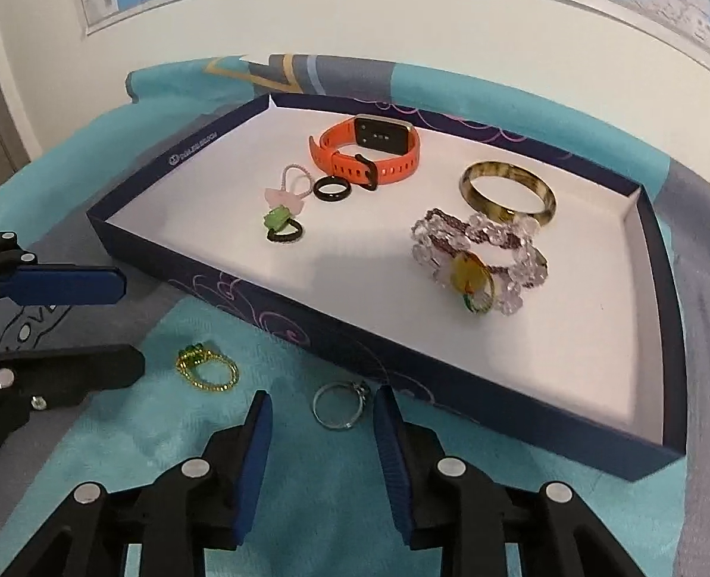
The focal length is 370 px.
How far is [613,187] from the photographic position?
194 millimetres

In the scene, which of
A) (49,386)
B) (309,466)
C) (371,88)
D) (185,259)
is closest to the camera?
(49,386)

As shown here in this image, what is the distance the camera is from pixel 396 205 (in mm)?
202

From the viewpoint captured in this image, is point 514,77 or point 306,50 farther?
point 306,50

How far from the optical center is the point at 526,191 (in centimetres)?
21.5

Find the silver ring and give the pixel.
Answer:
(340, 405)

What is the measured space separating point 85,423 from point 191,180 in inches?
6.72

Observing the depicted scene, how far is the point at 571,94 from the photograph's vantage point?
0.766ft

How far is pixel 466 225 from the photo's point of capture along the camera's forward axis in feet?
0.573

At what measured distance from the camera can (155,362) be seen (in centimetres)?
13.7

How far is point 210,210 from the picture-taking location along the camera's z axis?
0.667ft

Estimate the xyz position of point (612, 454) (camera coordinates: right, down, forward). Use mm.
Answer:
(89, 53, 91)

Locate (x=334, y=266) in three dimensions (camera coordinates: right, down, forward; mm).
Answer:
(-10, -10, 170)

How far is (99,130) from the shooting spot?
1.151 ft

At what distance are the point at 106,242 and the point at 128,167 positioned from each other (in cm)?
13.0

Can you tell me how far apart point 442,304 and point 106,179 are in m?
0.285

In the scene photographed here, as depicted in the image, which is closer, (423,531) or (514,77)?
(423,531)

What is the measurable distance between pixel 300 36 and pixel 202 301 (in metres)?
0.312
